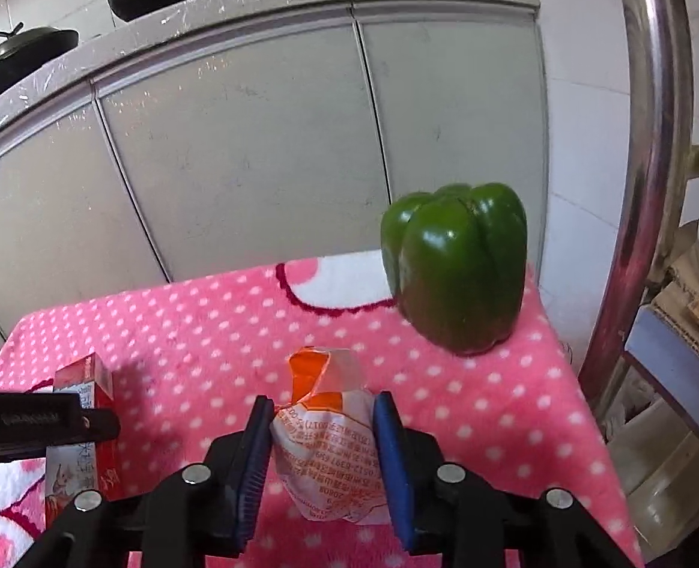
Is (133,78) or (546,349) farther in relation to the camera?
(133,78)

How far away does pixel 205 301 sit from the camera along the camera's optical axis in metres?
0.269

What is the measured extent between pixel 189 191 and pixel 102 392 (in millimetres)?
384

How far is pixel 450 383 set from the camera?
182 mm

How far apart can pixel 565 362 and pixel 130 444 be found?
24.8cm

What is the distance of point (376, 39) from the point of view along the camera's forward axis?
470 mm

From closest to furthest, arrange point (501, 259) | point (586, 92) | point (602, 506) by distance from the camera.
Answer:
point (602, 506)
point (501, 259)
point (586, 92)

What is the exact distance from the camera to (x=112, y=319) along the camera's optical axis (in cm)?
27.4

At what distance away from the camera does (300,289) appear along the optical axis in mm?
260

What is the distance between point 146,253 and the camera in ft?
1.708

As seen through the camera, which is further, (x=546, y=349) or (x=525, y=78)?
(x=525, y=78)

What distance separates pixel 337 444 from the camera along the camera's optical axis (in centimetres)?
9.9

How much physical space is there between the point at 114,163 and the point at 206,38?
223 millimetres

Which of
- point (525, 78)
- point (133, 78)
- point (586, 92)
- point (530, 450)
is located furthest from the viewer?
point (525, 78)

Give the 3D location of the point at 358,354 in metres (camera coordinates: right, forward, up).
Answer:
(0.005, 0.211, -0.041)

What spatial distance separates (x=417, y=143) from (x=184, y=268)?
431mm

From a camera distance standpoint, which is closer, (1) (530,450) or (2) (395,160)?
(1) (530,450)

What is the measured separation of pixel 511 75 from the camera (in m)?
0.556

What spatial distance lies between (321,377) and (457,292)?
0.081 meters

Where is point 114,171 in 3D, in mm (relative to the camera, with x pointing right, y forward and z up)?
(-338, 445, 172)

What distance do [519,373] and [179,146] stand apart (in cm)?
50.3

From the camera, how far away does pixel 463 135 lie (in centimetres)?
59.1

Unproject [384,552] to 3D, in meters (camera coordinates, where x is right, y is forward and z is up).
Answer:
(0.016, 0.116, -0.104)
